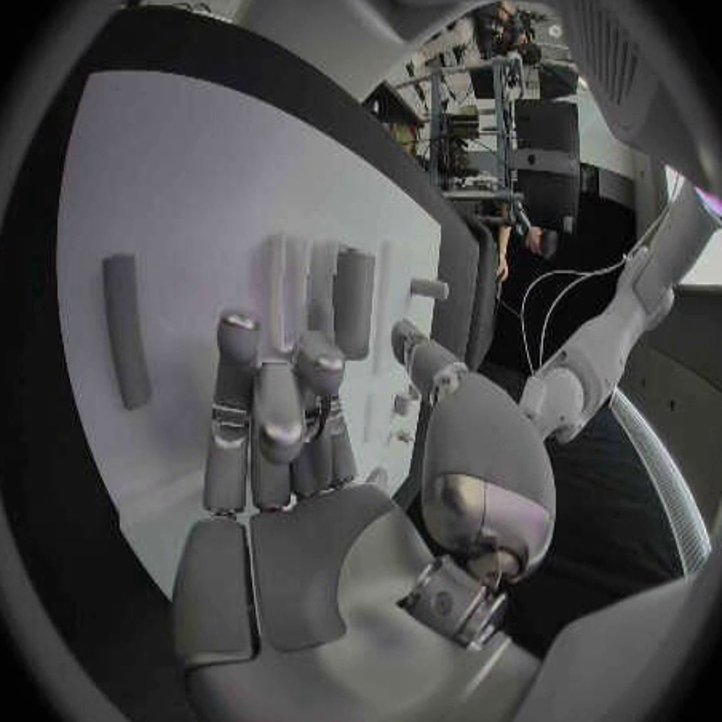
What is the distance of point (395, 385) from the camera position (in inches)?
10.49

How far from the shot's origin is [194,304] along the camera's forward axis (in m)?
0.09

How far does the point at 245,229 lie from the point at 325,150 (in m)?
0.08

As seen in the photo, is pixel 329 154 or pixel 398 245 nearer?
pixel 329 154

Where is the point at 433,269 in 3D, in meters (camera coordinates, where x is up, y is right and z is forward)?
(0.112, 0.111, 0.305)

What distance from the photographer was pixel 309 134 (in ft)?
0.38

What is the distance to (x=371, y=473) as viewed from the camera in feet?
0.88

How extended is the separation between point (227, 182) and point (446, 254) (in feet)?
1.16

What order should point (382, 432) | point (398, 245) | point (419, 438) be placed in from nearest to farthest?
point (398, 245)
point (382, 432)
point (419, 438)

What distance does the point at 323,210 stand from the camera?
138mm

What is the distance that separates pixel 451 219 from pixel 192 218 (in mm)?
396

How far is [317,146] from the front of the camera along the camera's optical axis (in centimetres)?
12.1

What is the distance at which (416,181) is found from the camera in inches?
8.99

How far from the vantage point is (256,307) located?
0.12 metres

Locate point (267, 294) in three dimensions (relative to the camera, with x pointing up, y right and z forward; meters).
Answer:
(0.033, -0.057, 0.121)

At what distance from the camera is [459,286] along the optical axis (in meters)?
0.45

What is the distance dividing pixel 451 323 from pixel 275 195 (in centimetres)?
42.2

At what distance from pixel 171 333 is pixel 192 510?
9.2 cm

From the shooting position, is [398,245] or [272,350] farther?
[398,245]

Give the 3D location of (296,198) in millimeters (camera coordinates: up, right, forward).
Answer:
(85, -42, 121)

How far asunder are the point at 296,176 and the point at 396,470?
356mm

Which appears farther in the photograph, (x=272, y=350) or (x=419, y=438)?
(x=419, y=438)

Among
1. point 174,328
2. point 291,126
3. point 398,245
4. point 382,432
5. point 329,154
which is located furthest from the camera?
point 382,432
